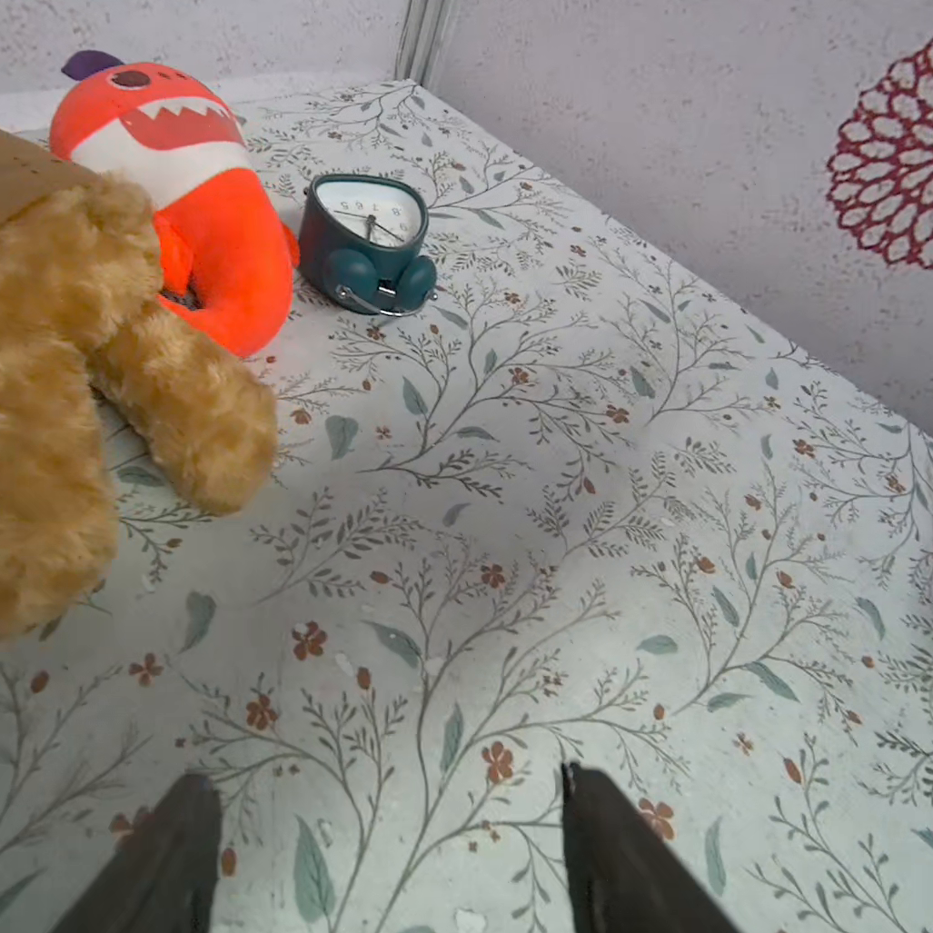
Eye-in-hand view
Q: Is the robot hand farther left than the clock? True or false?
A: False
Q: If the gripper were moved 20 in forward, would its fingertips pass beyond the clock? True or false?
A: True
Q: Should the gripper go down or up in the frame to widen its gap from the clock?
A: Down
